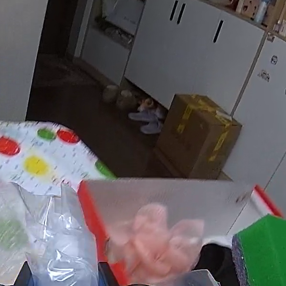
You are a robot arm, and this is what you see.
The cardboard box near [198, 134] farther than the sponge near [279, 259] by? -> Close to 177 cm.
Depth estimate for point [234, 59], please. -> The camera is 207 cm from point [234, 59].
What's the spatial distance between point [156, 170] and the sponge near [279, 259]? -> Just about 194 cm.
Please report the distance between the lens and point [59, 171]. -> Roughly 56 cm.
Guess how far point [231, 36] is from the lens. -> 206 cm, roughly.
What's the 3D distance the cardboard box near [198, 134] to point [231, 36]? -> I'd say 65 cm.
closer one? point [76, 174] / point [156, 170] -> Point [76, 174] is closest.
